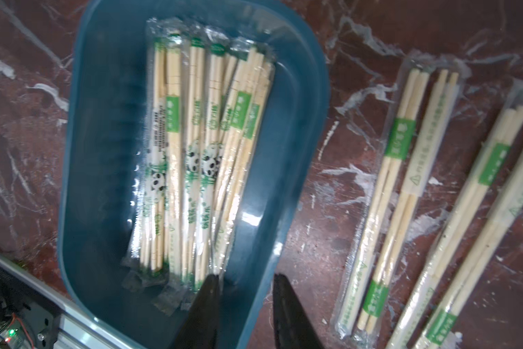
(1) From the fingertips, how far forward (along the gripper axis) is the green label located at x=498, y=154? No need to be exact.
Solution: 0.07m
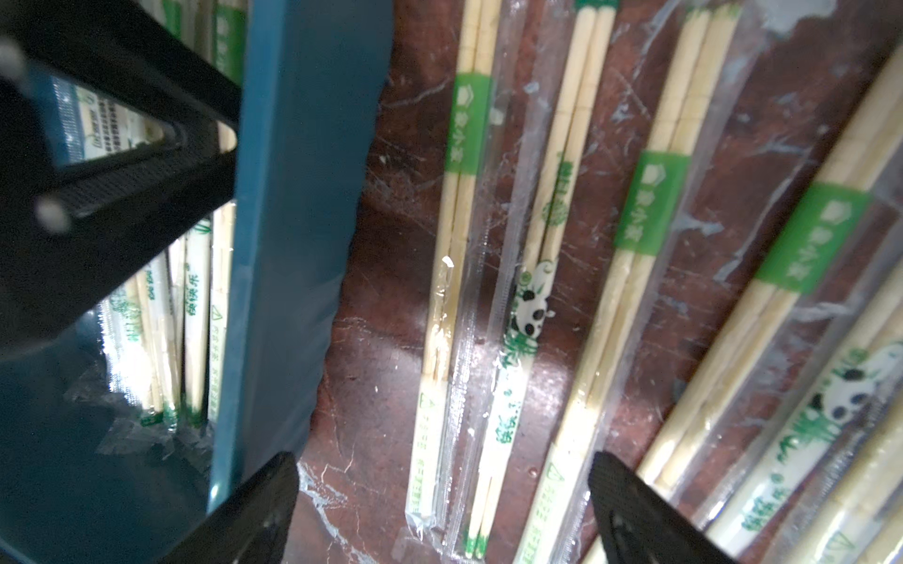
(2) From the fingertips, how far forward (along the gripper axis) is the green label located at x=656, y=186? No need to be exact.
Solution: 0.03m
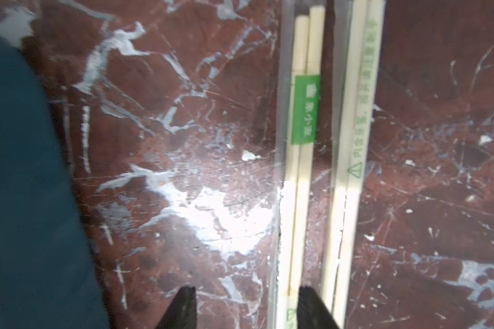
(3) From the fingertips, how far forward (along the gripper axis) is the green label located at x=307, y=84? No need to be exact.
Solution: 0.05m
